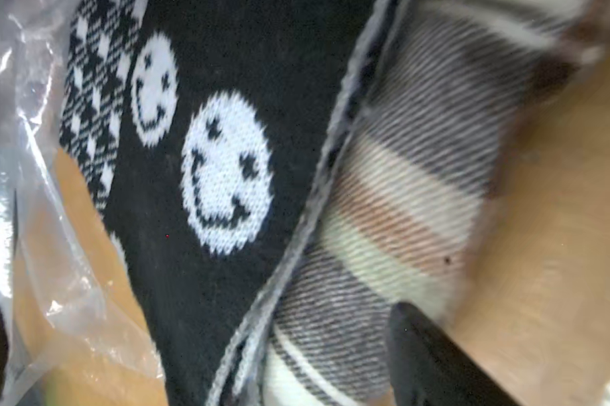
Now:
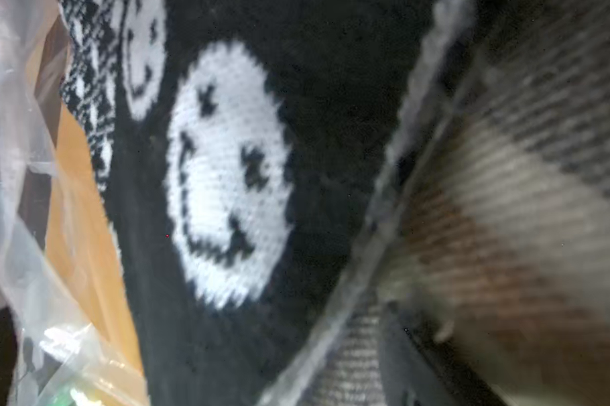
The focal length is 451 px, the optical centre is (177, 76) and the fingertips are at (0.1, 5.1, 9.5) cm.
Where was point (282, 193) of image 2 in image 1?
[267, 178]
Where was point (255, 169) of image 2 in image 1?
[249, 167]
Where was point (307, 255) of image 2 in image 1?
[282, 209]
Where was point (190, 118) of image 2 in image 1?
[200, 140]
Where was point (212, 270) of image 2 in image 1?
[221, 233]
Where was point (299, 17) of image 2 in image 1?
[275, 80]
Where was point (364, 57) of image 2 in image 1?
[310, 103]
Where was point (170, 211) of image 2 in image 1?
[185, 204]
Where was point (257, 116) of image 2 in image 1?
[250, 136]
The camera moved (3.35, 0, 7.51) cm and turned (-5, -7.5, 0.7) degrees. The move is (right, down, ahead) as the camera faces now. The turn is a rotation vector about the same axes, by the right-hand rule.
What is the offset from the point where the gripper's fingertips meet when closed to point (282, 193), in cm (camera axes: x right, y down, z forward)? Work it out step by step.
Match in image 1: (267, 178)
Lens distortion: small, but non-square pixels can throw off triangulation
Estimated depth ≈ 9.7 cm
Right of the camera ≈ 2.2 cm
Down from the camera ≈ 2.3 cm
Offset = (right, down, depth) − fingertips = (2.2, 2.3, 9.7) − (0.1, 5.1, 9.5) = (2.1, -2.8, 0.2) cm
Between the fingers? no
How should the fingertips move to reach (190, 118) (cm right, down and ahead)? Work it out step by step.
Match in image 1: (200, 140)
Lens distortion: small
Corrected for the turn = (200, 140) rotated by (5, 7.5, -0.7) degrees = (260, 100)
Disparity in x = 260 − 190 = 70 px
Pixels from centre = 260 − 177 = 83 px
Depth = (focal length × move right − pixels from centre × move ahead) / disparity = (451 × 3.35 − 83 × 7.51) / 70 = (1510.85 − 623.33) / 70 = 887.52 / 70 = 12.7 cm
Right of the camera = (x − centre x) × depth / focal length = (190 − 177) × 12.7 / 451 = 0.4 cm
Down from the camera = (y − centre y) × depth / focal length = (118 − 76) × 12.7 / 451 = 1.2 cm
Offset = (right, down, depth) − fingertips = (0.4, 1.2, 12.7) − (0.1, 5.1, 9.5) = (0.3, -3.9, 3.2) cm
Between the fingers? no
